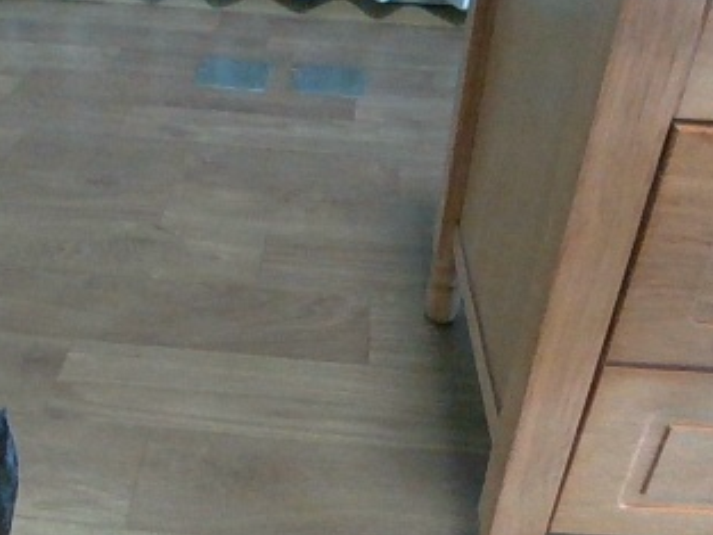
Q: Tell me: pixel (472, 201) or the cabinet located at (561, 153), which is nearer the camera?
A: the cabinet located at (561, 153)
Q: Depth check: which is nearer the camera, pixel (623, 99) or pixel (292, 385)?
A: pixel (623, 99)
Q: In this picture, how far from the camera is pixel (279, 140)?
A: 1362 mm
